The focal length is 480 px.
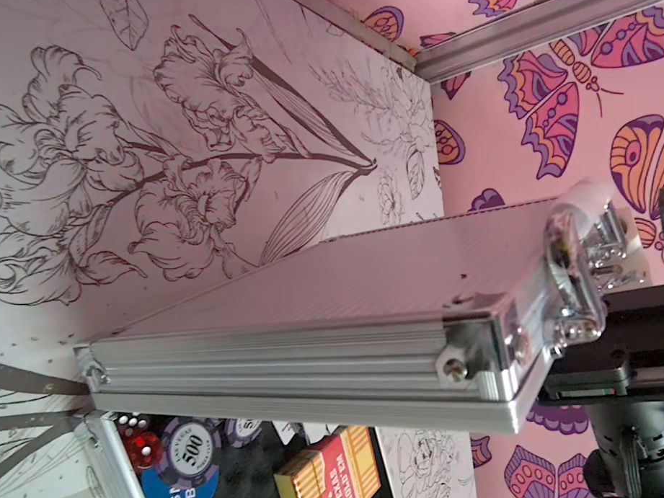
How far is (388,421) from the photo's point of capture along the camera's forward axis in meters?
0.150

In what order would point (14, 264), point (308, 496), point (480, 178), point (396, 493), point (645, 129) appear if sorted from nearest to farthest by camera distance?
point (14, 264)
point (308, 496)
point (396, 493)
point (645, 129)
point (480, 178)

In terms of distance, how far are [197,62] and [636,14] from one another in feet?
1.624

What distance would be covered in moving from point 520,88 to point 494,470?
1.620ft

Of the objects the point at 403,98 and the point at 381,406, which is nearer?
the point at 381,406

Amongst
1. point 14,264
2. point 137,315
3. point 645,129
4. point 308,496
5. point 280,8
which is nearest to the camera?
point 14,264

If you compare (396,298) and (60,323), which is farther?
(60,323)

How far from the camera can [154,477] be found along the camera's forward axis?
10.37 inches

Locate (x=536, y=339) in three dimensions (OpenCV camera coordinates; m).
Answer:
(0.064, 0.026, 0.141)

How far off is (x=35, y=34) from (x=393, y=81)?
378mm

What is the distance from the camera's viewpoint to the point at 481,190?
668mm

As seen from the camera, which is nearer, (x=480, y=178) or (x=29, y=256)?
(x=29, y=256)

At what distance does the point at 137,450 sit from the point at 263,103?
25.7cm

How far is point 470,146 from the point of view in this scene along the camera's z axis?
0.677 m

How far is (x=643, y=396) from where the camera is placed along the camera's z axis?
0.242 metres

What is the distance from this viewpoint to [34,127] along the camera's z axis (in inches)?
10.97

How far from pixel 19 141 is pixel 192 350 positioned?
5.85 inches

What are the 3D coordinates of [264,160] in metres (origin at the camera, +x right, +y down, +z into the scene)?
(-0.049, -0.062, 0.401)

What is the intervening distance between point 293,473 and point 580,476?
0.442 metres

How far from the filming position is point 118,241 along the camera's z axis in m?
0.300

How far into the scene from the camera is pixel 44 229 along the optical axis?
0.894ft

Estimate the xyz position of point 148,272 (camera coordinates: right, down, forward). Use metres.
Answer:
(-0.106, 0.015, 0.311)

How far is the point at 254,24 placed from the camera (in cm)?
41.5
